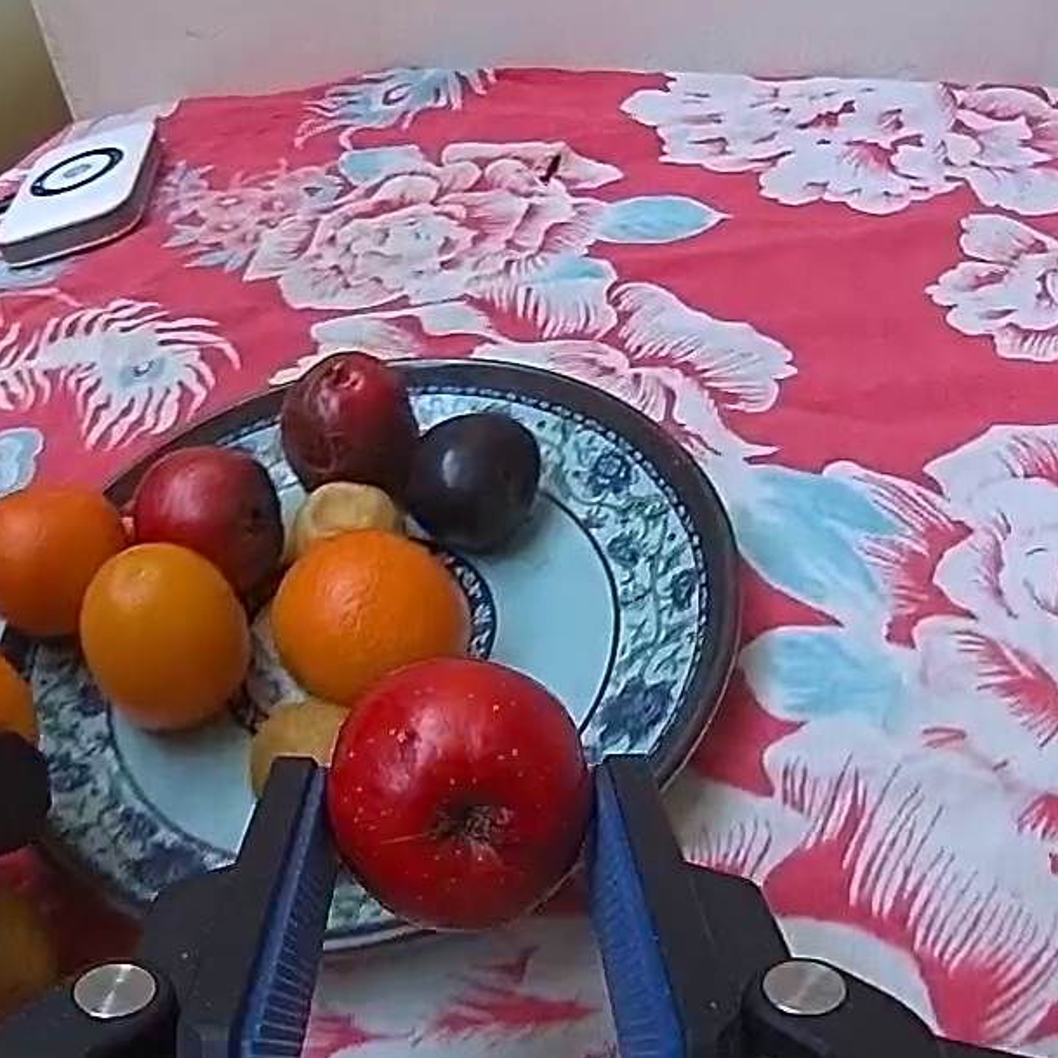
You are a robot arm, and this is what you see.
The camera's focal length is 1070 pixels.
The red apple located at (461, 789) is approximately 28 millimeters in width.
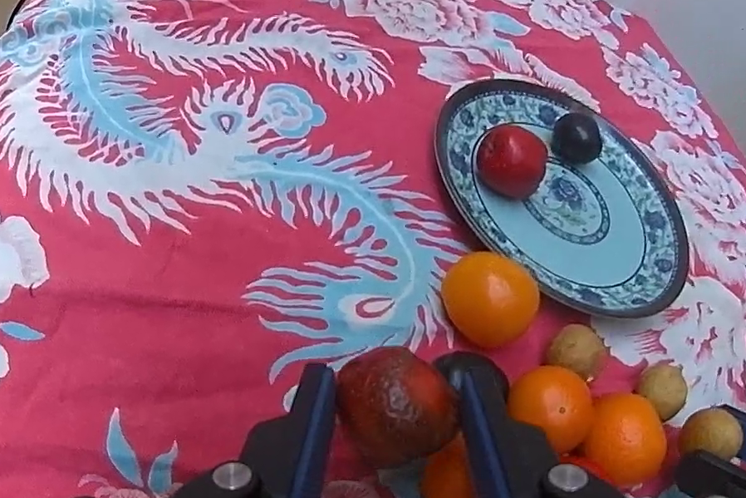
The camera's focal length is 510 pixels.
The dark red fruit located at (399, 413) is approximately 27 millimeters in width.
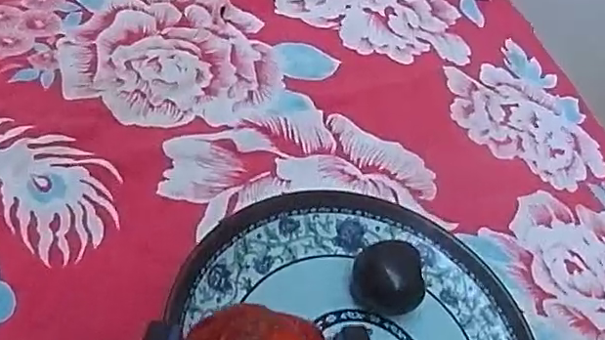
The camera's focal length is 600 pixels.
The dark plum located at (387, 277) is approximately 27 millimeters in width.
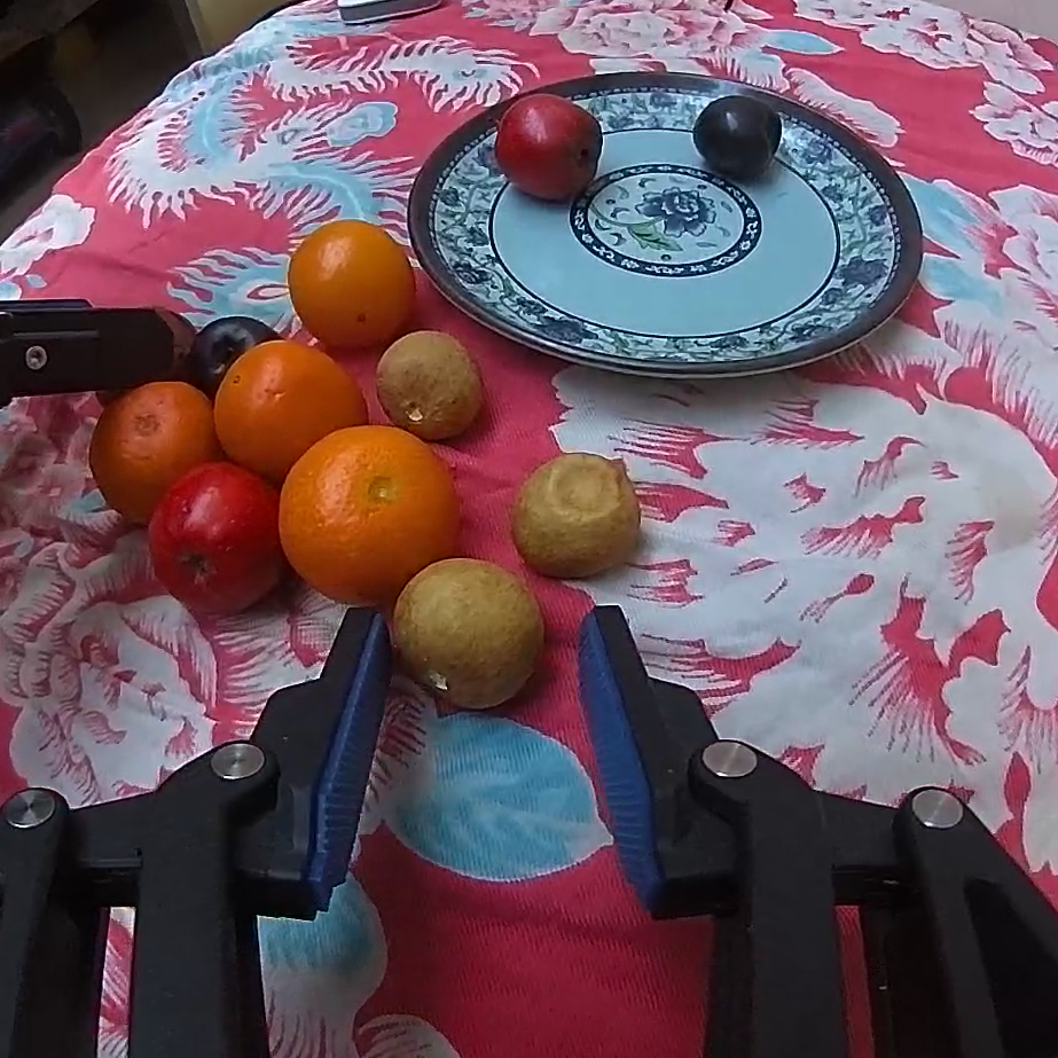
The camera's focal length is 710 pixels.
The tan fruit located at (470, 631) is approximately 26 millimeters in width.
